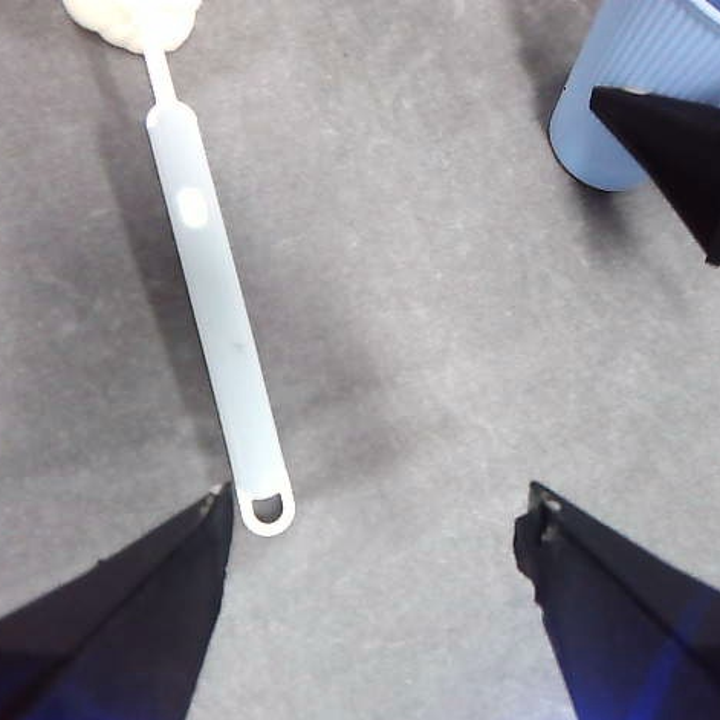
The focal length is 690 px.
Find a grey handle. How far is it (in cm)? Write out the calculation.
Location: (217, 329)
Edges: (168, 99), (274, 534)
Apparent size = sqrt((274 - 168)**2 + (534 - 99)**2) = 448 px
True size ~ 16.8 cm
Depth = focal length * true size / apparent size = 690 * 16.8 / 448 = 25.9 cm
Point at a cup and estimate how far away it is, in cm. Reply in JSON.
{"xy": [644, 78], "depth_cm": 26.7}
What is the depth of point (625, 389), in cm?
31.5
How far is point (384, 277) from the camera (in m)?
0.30
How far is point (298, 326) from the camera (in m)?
0.28
